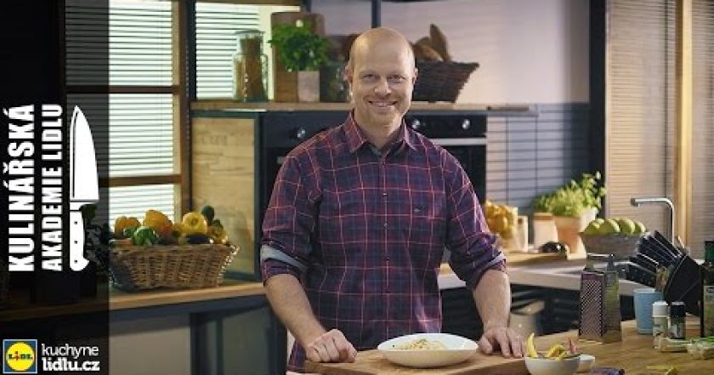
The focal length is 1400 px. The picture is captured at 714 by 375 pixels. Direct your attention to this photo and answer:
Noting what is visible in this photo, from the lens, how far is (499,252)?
3662 mm

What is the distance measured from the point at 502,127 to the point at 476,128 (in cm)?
74

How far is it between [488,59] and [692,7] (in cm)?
134

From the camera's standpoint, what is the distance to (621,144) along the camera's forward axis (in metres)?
7.07

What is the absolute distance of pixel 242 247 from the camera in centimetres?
536

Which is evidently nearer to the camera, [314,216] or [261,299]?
[314,216]

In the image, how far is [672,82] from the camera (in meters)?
7.29

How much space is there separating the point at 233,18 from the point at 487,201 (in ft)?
5.34

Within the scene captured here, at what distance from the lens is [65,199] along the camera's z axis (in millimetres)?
4891

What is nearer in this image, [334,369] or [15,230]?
[334,369]

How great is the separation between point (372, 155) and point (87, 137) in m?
1.74

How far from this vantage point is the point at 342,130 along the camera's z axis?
366 centimetres

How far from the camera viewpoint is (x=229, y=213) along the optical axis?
17.6 feet

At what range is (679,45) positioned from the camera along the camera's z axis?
7.20 meters

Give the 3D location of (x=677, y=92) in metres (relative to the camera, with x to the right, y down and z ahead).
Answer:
(1.66, -0.49, 7.27)

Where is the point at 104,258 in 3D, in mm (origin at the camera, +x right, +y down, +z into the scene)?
(-891, 252, 4957)

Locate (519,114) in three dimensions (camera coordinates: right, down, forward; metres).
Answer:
(0.71, -0.32, 6.12)

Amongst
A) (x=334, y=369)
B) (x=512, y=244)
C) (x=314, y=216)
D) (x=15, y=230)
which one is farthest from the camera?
(x=512, y=244)

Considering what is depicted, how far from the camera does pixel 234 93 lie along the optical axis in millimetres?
5371

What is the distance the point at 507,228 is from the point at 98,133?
1.90 meters

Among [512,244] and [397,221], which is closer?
[397,221]

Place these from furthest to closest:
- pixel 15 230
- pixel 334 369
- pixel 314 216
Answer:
pixel 15 230 > pixel 314 216 > pixel 334 369

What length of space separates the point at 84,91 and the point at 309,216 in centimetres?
187
